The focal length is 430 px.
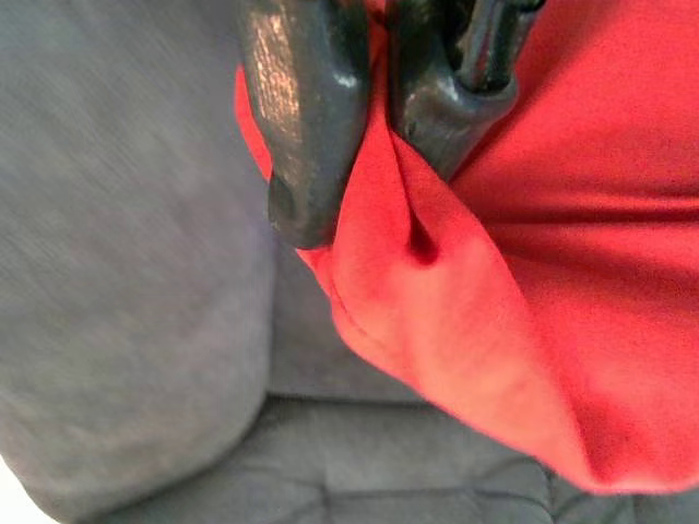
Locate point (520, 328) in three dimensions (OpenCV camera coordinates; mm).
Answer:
(27, 11, 68)

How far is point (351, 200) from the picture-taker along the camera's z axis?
0.063m

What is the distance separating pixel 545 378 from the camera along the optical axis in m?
0.072

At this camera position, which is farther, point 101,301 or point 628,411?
point 101,301

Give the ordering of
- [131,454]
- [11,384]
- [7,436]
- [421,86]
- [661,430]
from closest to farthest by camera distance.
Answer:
[421,86], [661,430], [11,384], [7,436], [131,454]

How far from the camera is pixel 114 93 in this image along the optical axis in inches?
8.07

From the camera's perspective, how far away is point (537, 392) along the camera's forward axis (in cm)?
7.2

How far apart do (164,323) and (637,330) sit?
321 mm

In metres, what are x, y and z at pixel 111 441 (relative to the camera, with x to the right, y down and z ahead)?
(-0.235, 0.178, 0.418)

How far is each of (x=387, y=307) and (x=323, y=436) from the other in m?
0.576

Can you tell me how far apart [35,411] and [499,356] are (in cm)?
41.4

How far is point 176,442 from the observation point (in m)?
0.475

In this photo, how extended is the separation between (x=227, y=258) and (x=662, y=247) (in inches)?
11.50

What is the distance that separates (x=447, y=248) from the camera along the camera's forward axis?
0.201 feet

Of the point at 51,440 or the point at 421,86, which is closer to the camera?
the point at 421,86

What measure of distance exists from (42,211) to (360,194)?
9.41 inches

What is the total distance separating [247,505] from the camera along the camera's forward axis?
20.51 inches

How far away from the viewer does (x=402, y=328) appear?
0.234 ft

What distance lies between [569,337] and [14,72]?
23.6 cm

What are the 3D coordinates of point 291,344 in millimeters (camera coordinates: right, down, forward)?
(-73, 102, 515)

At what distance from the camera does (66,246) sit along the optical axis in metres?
0.250

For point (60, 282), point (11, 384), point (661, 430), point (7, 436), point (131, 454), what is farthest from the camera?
point (131, 454)

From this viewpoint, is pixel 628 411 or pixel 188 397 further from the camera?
pixel 188 397
